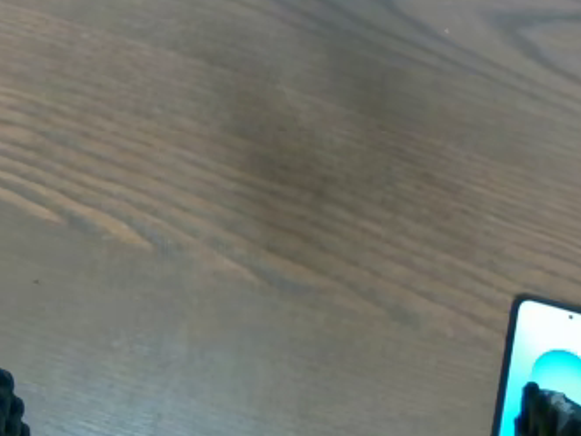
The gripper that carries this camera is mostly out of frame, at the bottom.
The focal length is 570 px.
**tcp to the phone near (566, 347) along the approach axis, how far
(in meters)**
Still 0.23 meters.

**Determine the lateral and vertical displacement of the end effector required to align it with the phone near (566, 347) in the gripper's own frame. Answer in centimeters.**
It's 19 centimeters right and 17 centimeters down.

